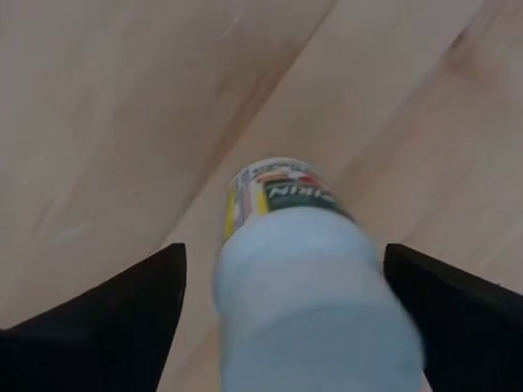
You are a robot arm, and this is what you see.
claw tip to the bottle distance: 45 millimeters
